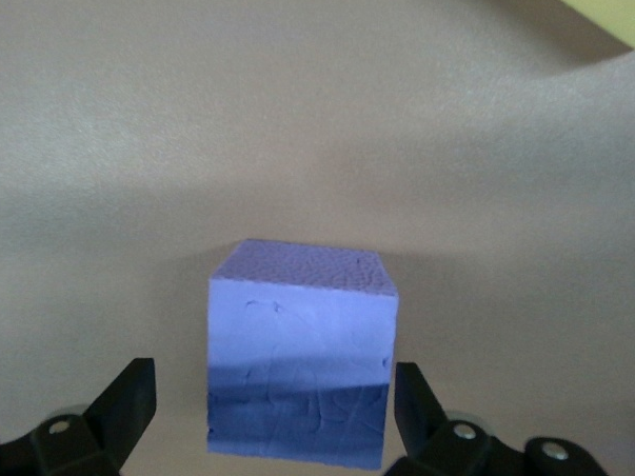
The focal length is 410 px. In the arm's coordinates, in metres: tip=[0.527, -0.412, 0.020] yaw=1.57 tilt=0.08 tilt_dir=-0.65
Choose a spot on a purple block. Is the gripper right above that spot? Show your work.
Purple block: at (300, 365)
Spot straight below the gripper: (275, 382)
Offset right in the image ≈ 0.012 m
Offset up in the image ≈ 0.026 m
Image right, in the arm's axes = (cos(yaw), sin(yaw)) = (cos(1.57), sin(1.57)) = (0.001, 1.000)
Image up, in the arm's axes = (-sin(yaw), cos(yaw)) = (-1.000, 0.001)
Move = offset right · image right + offset up · image up = 0.012 · (0.001, 1.000) + 0.026 · (-1.000, 0.001) = (-0.026, 0.012) m
New position = tip + move = (0.527, -0.412) + (-0.026, 0.012) = (0.501, -0.400) m
Distance to move = √((-0.026)² + 0.012²) = 0.029 m
Lined up (within 0.02 m)? 0.029 ≥ 0.02, so no
